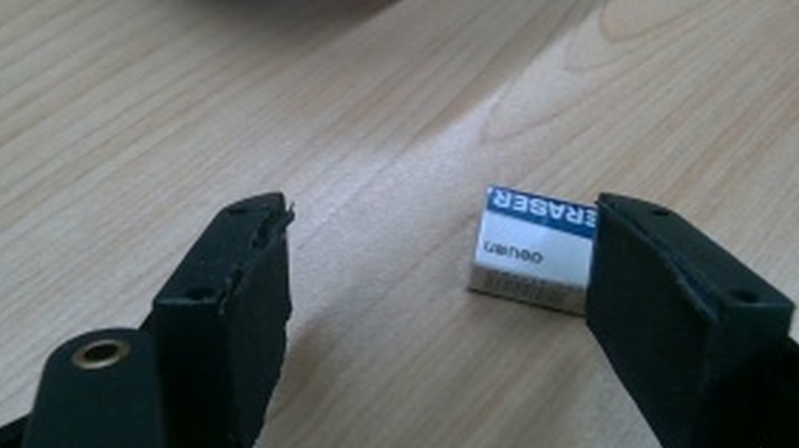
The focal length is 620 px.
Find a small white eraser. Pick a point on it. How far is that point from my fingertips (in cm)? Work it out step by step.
Where the fingertips would meet: at (435, 239), depth ~ 11.2 cm
Small white eraser: at (534, 248), depth ~ 11.6 cm
Ahead = object depth - fingertip depth = 11.6 - 11.2 = 0.4 cm
Right of the fingertips ~ 1.9 cm
Down from the fingertips ~ 0.2 cm
Distance = sqrt(ahead**2 + right**2 + down**2) = sqrt(0.4**2 + 1.9**2 + 0.2**2) = 2.0 cm
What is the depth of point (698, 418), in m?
0.070
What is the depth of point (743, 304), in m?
0.065
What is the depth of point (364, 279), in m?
0.120
